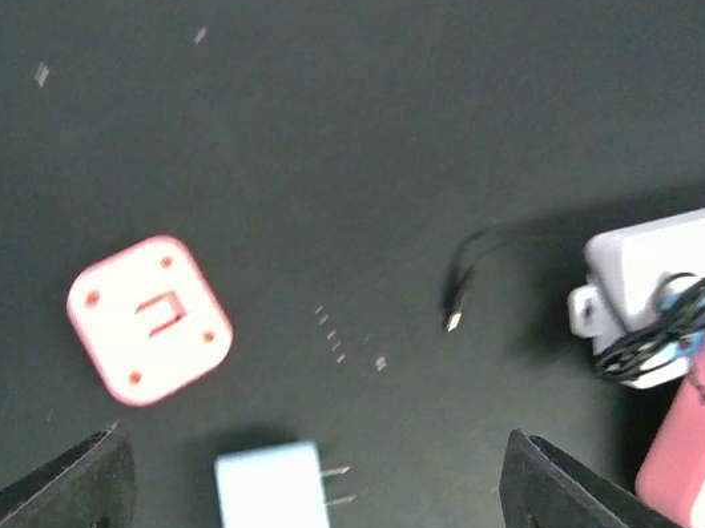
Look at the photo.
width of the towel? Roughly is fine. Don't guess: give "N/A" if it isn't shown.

N/A

Any light blue plug in view?

yes

At which pixel can you see a pink square adapter, and how far away, in cm? Don't guess: give "N/A" if it isn't shown.

(150, 317), 23 cm

